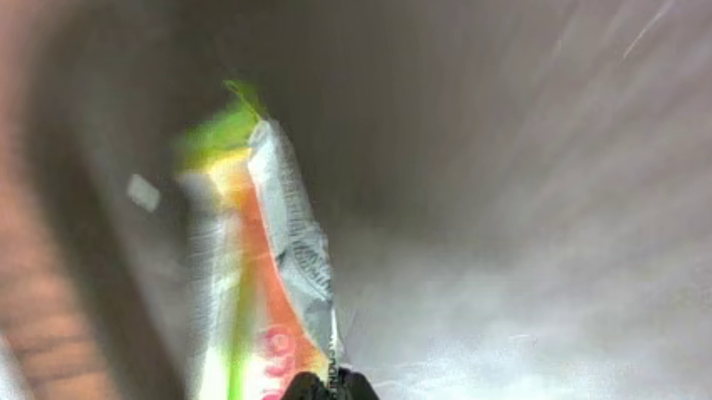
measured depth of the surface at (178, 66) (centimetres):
16.3
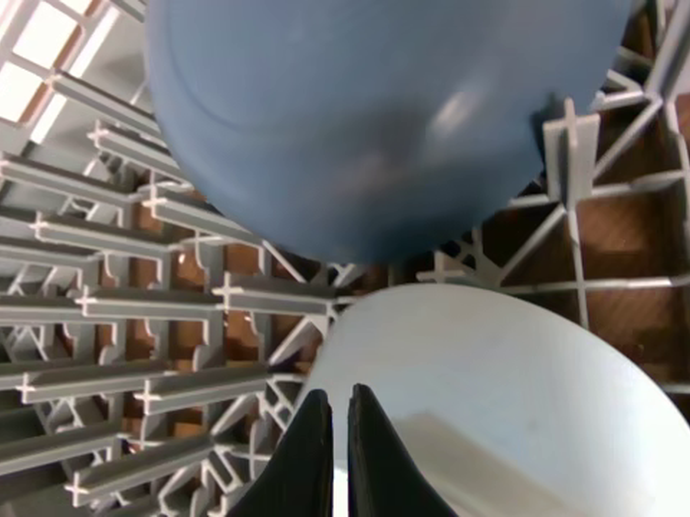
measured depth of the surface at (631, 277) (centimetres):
19.7
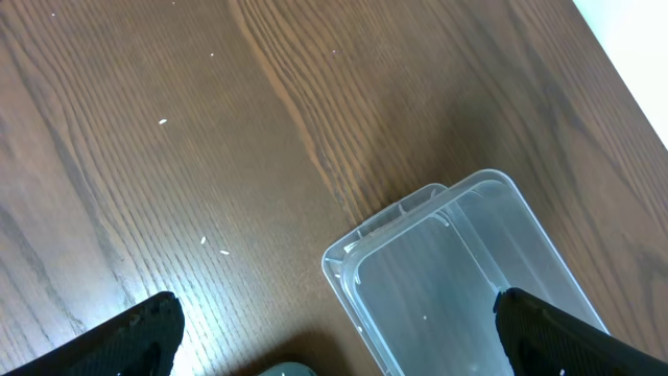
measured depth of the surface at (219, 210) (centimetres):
30.0
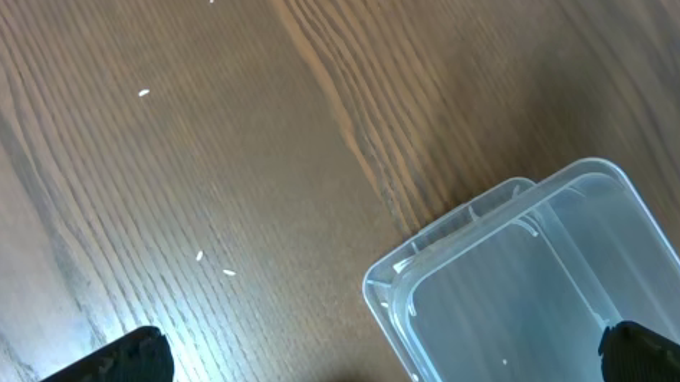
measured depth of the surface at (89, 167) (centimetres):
30.9
